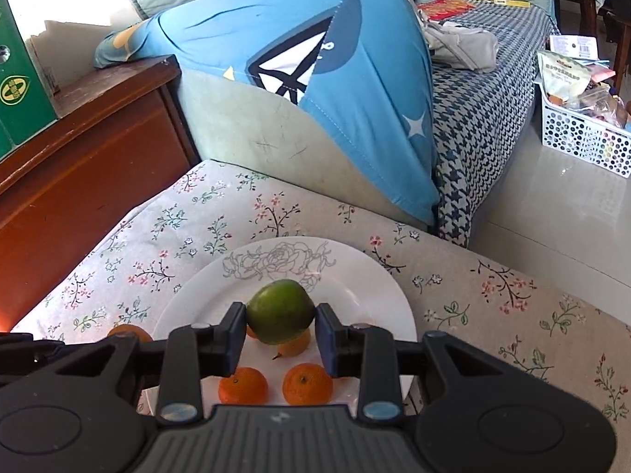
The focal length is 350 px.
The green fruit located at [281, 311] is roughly 1 inch across.
